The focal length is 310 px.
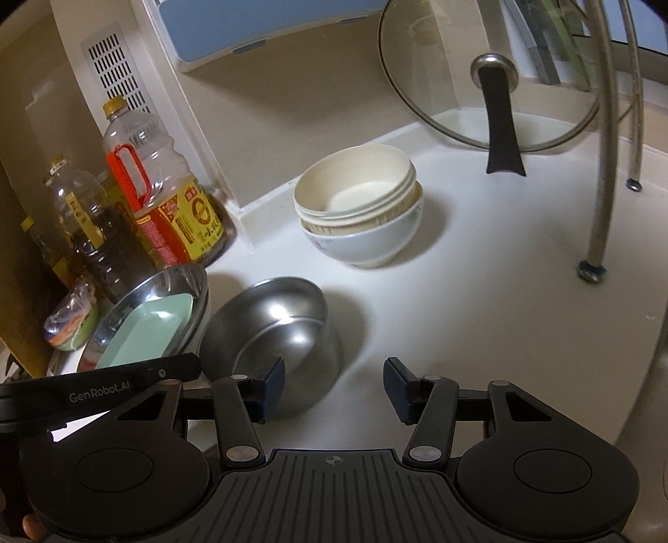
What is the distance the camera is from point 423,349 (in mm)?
233

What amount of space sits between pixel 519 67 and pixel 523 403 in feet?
2.17

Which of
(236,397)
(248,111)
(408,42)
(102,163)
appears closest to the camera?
(236,397)

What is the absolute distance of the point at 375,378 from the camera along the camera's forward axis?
0.23 m

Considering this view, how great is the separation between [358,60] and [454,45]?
22.3 centimetres

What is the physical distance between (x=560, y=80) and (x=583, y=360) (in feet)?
1.64

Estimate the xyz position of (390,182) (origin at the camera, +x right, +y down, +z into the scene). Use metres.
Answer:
(0.066, -0.117, 0.328)

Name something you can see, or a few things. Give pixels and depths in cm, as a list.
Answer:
- steel bowl (272,317): 28.3 cm

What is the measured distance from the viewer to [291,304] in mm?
276

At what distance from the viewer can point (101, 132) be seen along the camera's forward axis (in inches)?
16.43

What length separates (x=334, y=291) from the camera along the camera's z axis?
317mm

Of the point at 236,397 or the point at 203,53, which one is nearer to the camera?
the point at 236,397

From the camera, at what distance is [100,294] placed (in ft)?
1.63

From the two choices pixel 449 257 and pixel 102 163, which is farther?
pixel 102 163

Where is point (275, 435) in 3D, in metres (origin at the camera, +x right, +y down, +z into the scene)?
(-0.042, 0.112, 0.216)

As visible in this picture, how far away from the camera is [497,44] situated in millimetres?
377

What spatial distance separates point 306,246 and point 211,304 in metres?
0.14

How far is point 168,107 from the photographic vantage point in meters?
0.47
